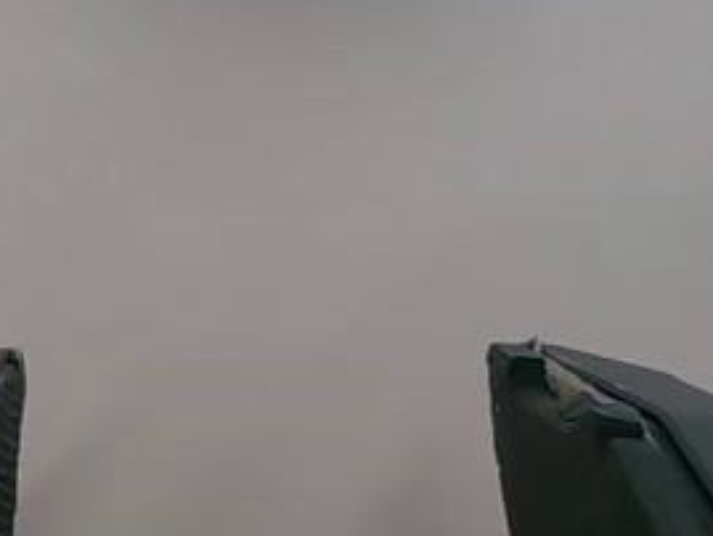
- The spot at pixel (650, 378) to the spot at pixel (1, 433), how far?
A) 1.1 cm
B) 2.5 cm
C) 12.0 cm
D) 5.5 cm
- D
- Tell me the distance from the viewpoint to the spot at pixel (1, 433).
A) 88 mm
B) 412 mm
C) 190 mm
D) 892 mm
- A
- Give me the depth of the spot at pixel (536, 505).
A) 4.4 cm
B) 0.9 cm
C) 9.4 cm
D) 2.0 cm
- C
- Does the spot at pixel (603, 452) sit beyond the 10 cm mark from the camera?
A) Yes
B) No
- B
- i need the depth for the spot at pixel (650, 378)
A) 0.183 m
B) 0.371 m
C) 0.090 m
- C
